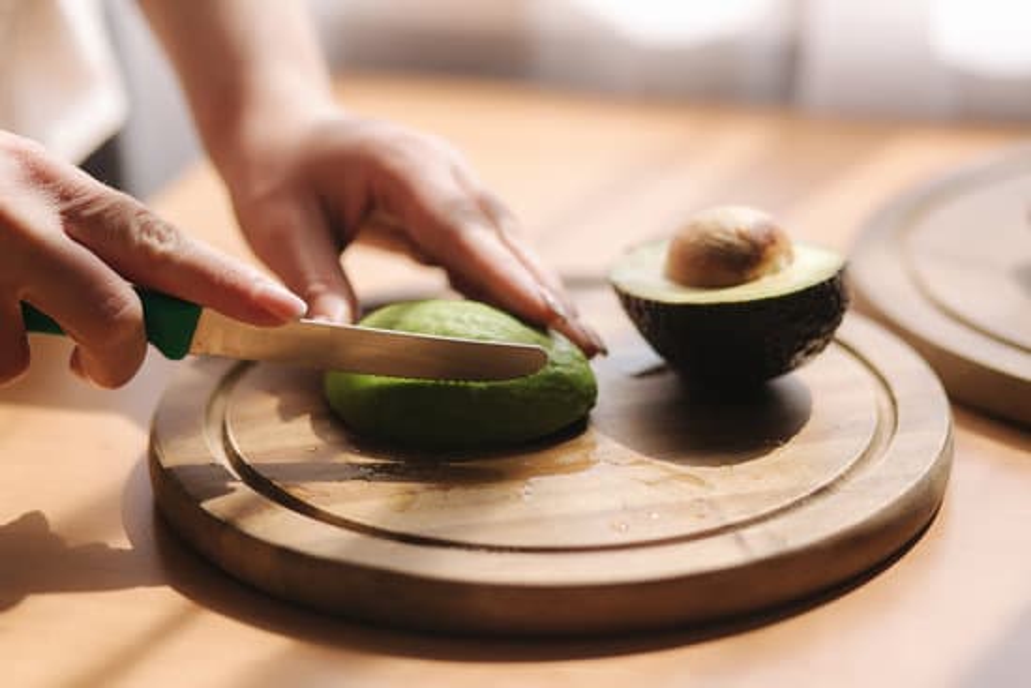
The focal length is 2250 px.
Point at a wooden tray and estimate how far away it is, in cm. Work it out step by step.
Position in the image: (567, 493)
Edges: (162, 510), (943, 477)
Apparent size = √((943 − 162)² + (510 − 477)²) = 782 px
True size ≈ 28.2 cm
Distance from the camera = focal length × true size / apparent size = 2250 × 28.2 / 782 = 81.1 cm
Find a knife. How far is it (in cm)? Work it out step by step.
Position in the image: (317, 344)
Edges: (25, 314), (542, 366)
Apparent size = √((542 − 25)² + (366 − 314)²) = 520 px
True size ≈ 19.5 cm
Distance from the camera = focal length × true size / apparent size = 2250 × 19.5 / 520 = 84.4 cm
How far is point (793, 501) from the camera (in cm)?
80.5
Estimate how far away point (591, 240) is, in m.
1.11
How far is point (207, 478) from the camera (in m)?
0.82
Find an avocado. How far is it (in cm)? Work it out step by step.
Position in the image: (458, 398)
Edges: (325, 390), (595, 381)
Apparent size = √((595 − 325)² + (390 − 381)²) = 270 px
True size ≈ 10.2 cm
Distance from the camera = focal length × true size / apparent size = 2250 × 10.2 / 270 = 85.0 cm
